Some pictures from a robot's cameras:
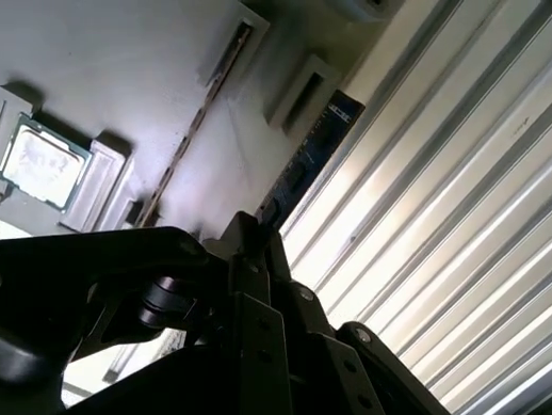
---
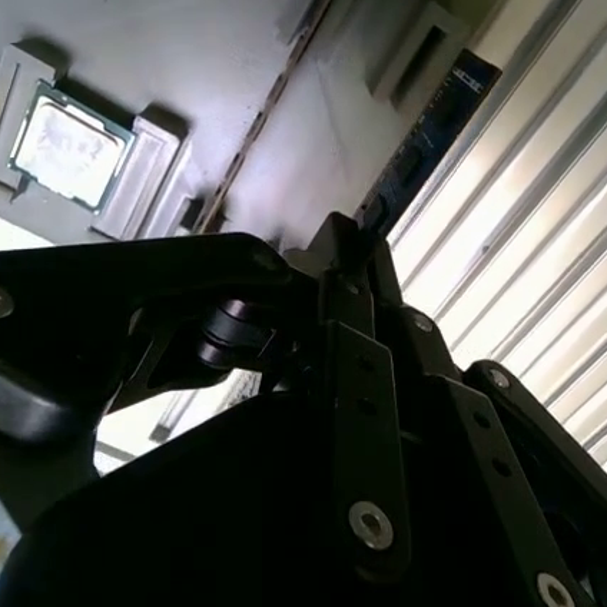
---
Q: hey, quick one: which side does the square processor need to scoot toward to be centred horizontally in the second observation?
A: Right
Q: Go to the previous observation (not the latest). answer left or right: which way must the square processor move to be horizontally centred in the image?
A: Right
